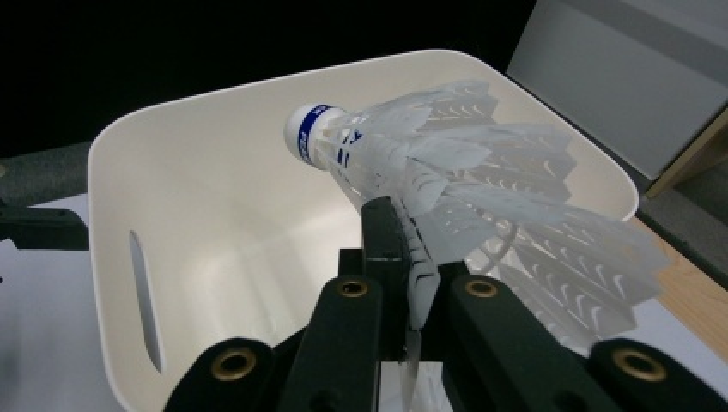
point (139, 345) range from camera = 0.16 m
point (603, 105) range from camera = 1.28 m
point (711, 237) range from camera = 1.20 m
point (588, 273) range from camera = 0.10 m
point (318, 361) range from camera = 0.05 m
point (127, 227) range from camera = 0.20 m
